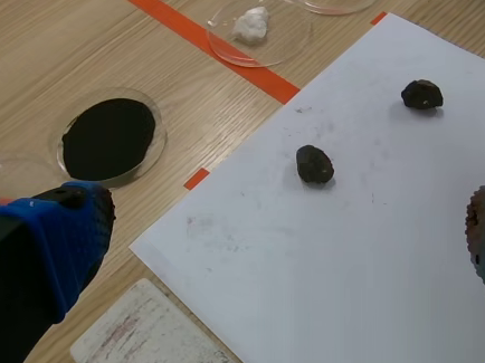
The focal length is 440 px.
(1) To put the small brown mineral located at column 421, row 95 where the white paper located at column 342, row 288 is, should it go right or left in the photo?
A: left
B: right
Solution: A: left
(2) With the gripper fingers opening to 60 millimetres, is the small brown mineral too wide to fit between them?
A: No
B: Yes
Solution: A: No
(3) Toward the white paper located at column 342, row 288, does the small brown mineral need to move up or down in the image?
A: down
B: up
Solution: A: down
